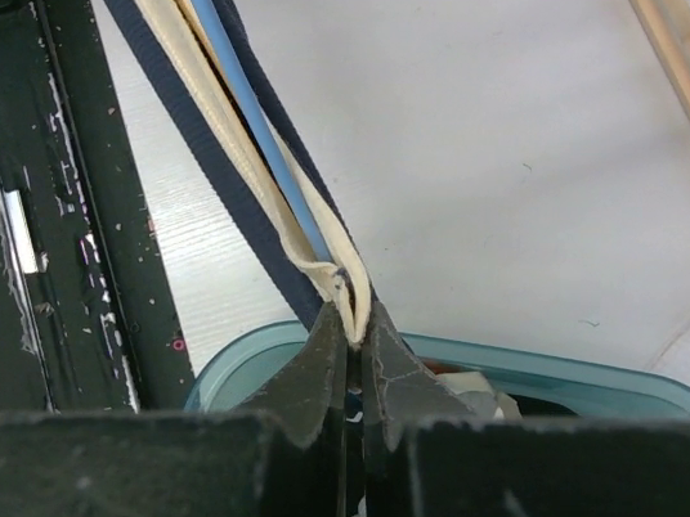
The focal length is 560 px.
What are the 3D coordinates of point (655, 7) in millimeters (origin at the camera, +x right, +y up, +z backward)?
(265, 215, -460)

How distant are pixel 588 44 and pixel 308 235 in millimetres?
449

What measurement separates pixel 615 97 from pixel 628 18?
76mm

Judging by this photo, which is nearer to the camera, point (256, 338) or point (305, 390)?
point (305, 390)

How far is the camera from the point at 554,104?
1.529 ft

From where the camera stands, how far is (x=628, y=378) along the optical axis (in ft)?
1.137

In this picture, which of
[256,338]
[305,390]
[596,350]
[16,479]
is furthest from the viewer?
[596,350]

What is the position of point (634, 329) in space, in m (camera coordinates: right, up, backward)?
(0.231, -0.057, -0.437)

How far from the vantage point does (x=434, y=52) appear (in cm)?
47.3

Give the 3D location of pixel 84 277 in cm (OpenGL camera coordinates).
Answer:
(-20.5, -1.5, -44.4)

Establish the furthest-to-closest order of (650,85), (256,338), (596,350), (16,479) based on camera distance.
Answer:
1. (650,85)
2. (596,350)
3. (256,338)
4. (16,479)

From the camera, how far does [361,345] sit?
0.374 ft

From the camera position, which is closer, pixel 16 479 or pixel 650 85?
pixel 16 479

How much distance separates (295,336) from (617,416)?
0.223 metres

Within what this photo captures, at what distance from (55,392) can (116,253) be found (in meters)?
0.115

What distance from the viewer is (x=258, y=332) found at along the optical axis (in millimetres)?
356

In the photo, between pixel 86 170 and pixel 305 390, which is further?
pixel 86 170

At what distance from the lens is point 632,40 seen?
1.558 ft

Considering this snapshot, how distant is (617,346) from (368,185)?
9.30 inches

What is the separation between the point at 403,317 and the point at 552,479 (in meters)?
0.411

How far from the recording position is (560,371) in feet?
1.142

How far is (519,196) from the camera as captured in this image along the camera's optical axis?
0.454m

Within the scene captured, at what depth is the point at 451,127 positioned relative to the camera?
463 mm
